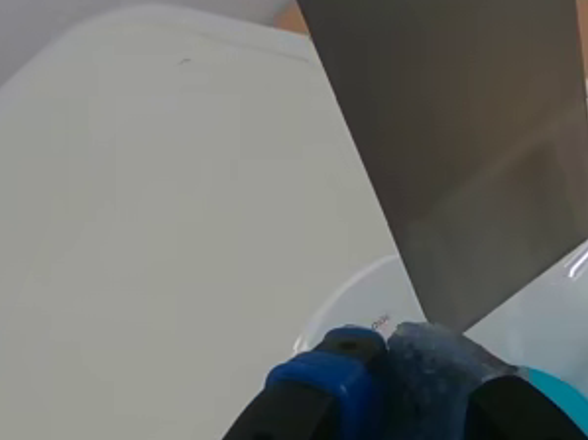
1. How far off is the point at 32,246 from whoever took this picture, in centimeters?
Close to 38.9 cm.
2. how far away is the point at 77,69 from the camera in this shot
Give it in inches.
About 19.1 in.
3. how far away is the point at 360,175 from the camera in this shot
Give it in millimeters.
It's about 360 mm away.
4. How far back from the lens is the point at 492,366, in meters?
It's roughly 0.107 m from the lens.
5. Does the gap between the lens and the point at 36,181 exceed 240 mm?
Yes
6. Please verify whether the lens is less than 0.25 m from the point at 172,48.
No
